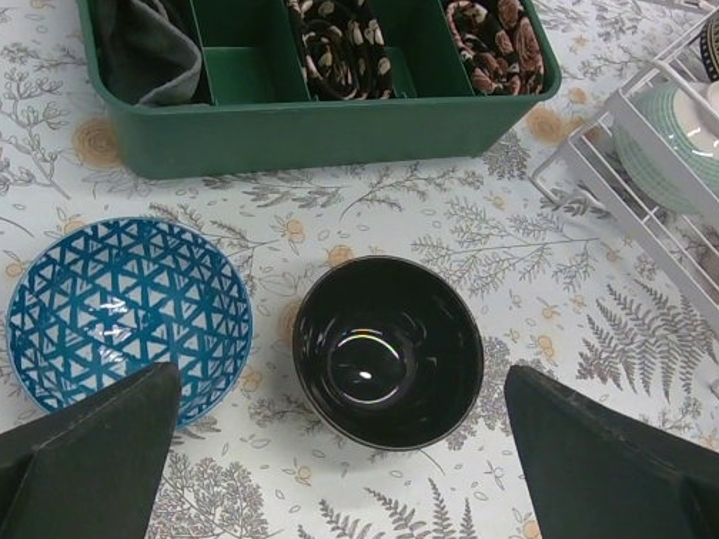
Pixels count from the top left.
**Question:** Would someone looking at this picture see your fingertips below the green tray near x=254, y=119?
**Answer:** Yes.

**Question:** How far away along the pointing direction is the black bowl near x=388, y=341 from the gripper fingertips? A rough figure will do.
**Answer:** 13 centimetres.

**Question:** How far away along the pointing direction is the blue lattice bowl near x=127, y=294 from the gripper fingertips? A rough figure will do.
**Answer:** 13 centimetres.

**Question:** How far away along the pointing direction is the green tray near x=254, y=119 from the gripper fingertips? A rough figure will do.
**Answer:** 21 centimetres.

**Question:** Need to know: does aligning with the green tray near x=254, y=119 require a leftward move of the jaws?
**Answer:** Yes.

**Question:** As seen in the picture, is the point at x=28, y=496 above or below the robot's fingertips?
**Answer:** Below.

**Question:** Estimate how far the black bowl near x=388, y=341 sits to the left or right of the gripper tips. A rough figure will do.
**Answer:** Right by 3 centimetres.

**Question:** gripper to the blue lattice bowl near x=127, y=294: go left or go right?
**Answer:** Left.

